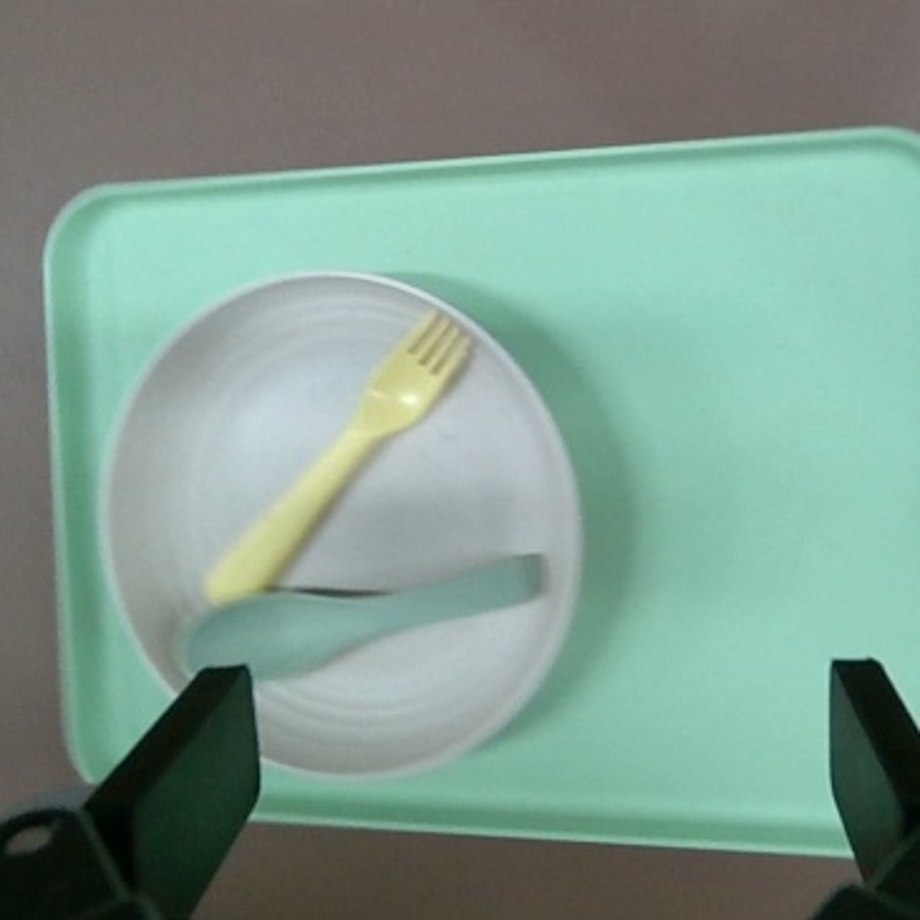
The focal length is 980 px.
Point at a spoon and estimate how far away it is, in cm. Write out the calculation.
Location: (281, 633)
Edges: (176, 648), (535, 596)
Size in pixels = √((535 − 176)² + (648 − 596)²) = 363 px
True size ≈ 14.9 cm
Distance from the camera = focal length × true size / size in pixels = 980 × 14.9 / 363 = 40.2 cm
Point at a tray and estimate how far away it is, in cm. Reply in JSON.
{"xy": [739, 318], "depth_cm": 36.8}
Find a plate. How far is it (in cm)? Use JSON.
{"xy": [245, 394], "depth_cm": 40.1}
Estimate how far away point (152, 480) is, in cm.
39.7
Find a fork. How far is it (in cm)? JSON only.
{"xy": [427, 361], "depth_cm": 38.1}
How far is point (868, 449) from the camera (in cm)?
36.0
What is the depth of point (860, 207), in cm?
35.8
